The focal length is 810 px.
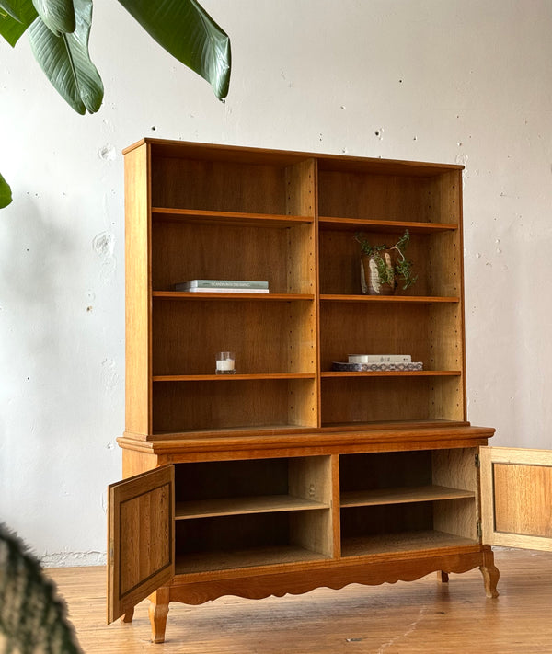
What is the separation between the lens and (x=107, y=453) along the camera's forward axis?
180 inches

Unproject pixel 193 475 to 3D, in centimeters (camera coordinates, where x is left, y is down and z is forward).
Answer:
(42, 76, 414)

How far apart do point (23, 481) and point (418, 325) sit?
2.37 metres

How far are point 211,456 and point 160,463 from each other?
0.23 meters

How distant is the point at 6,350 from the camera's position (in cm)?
443

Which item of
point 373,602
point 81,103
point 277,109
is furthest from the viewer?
point 277,109

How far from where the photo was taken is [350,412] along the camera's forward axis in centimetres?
451

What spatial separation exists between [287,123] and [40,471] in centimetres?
248

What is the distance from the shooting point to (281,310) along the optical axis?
438cm

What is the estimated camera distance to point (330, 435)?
388 cm

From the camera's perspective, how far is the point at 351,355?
4305mm

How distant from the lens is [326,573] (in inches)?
150

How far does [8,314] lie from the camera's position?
4438 millimetres

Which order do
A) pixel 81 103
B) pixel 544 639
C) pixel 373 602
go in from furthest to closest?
pixel 373 602 > pixel 544 639 > pixel 81 103

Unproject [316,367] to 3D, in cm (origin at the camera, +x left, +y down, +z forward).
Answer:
(-20, 20, 407)

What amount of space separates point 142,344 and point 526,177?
2967 millimetres

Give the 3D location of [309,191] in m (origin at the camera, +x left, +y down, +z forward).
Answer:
(-0.17, -0.69, 4.13)

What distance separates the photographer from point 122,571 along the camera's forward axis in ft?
10.0

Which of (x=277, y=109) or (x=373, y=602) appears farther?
(x=277, y=109)

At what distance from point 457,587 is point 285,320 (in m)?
1.68

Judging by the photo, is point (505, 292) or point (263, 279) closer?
point (263, 279)

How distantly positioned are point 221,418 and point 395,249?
1.35 m
